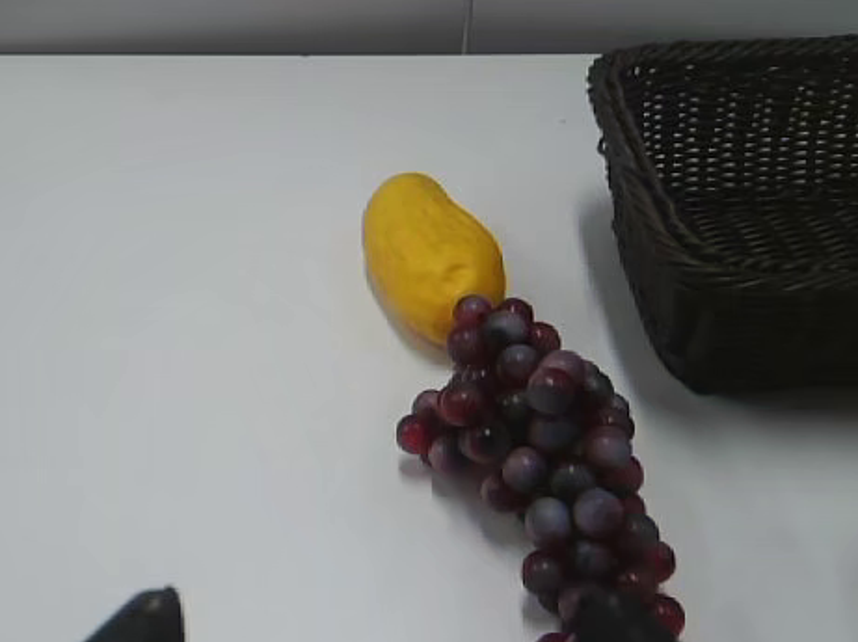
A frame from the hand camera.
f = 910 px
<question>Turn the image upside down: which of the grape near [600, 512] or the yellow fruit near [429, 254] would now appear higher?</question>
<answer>the grape</answer>
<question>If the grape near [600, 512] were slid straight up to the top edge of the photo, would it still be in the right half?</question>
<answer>yes</answer>
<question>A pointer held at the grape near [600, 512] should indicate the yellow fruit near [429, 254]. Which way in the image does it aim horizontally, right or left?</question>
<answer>left</answer>
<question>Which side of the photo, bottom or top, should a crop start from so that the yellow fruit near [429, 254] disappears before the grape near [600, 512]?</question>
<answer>top</answer>
